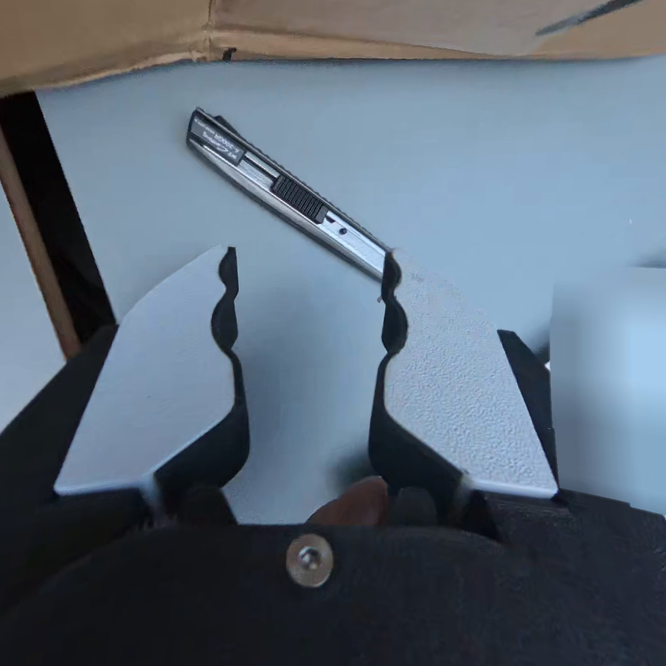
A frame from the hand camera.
Tell me the distance from the viewpoint to the grey tabletop located at [511, 165]. (Unit: centimetres) Roughly is fine. Reply in plain English.

Seen from the camera, the grey tabletop located at [511, 165] lies at a depth of 23 cm.

How far off is pixel [217, 106] from whoever took this picture, in centimetres? Roughly is fine. Reply in plain English.

From the viewpoint of this photo, pixel [217, 106] is 16 cm away.

For pixel [318, 78] and pixel [125, 134], how much farther from the camera is the first, in centimetres? Roughly is fine. Reply in plain English.

Depth-wise, pixel [318, 78] exceeds pixel [125, 134] by 3 cm.

Let me know the depth of pixel [514, 235]. (Unit: centimetres) Roughly is fine. Reply in plain English.

Looking through the camera, pixel [514, 235] is about 23 cm away.

Which one is deeper in the image, the silver-and-black utility knife located at [284, 199] or pixel [470, 73]? Reply in plain English.

Given pixel [470, 73] and the silver-and-black utility knife located at [284, 199], the farther one from the lens is pixel [470, 73].

Report the depth value at pixel [266, 396]. (Unit: centimetres) Roughly is fine. Reply in plain English.

Pixel [266, 396] appears at a camera distance of 18 cm.

Please compute the straight-line distance between pixel [470, 73] and the silver-and-black utility knife located at [284, 199]. (Unit: centimetres) Roughly is fine. Reply in plain English.

The distance from pixel [470, 73] to the silver-and-black utility knife located at [284, 199] is 14 cm.

